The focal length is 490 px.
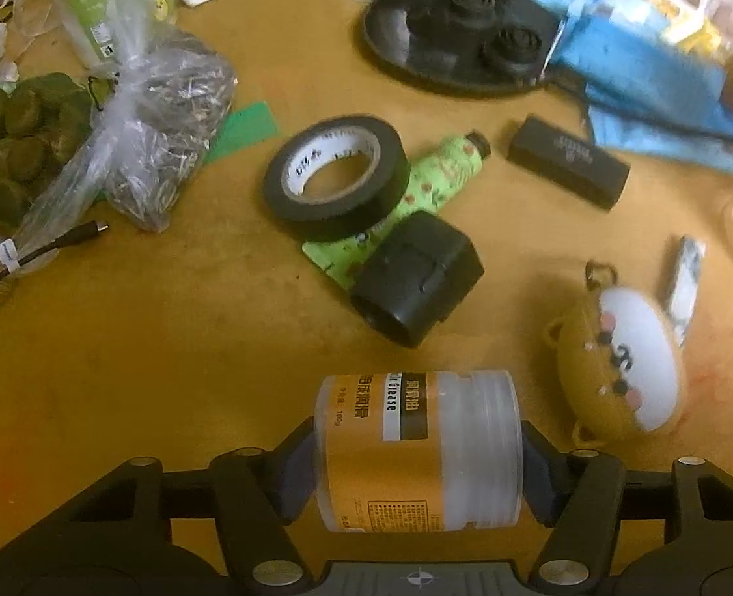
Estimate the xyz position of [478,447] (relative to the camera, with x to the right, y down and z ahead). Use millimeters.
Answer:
(26, 35, 109)

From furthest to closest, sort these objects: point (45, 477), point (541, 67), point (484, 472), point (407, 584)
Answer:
point (541, 67), point (45, 477), point (484, 472), point (407, 584)

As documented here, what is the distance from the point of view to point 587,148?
25.0 centimetres

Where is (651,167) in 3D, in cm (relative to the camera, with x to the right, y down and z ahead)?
(18.1, -8.7, 26.5)

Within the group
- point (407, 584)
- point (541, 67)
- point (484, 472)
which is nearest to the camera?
point (407, 584)

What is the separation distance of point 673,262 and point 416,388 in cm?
20.2

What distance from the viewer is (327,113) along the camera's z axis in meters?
0.283

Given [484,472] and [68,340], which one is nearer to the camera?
[484,472]

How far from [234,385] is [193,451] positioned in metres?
0.036

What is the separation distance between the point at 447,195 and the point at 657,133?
164 millimetres

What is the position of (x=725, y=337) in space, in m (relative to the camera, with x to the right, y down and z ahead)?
(0.192, 0.019, 0.208)

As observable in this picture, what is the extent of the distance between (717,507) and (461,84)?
0.901 feet

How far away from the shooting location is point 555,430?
20.0cm

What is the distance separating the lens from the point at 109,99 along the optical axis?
0.842ft

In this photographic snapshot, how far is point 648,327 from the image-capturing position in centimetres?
17.5

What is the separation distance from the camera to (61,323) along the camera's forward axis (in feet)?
0.768

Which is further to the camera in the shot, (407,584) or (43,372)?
(43,372)

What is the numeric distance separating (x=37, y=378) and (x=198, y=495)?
0.662 ft

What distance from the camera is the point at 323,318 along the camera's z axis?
0.227m

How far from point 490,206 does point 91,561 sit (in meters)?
0.238

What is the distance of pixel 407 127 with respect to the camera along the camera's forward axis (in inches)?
10.82

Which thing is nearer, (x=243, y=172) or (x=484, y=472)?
(x=484, y=472)

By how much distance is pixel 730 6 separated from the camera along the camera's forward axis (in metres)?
0.279
